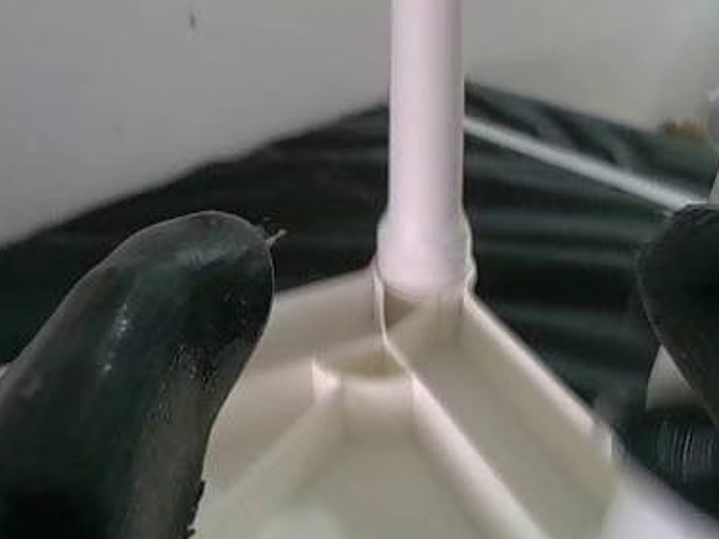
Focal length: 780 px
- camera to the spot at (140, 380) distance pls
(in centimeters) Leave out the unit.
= 6.8
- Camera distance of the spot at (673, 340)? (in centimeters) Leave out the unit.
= 9.1
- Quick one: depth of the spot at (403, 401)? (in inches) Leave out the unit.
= 13.6
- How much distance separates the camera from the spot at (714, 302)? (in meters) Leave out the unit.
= 0.081
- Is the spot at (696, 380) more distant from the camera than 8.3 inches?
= Nope
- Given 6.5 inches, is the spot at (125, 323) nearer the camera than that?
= Yep
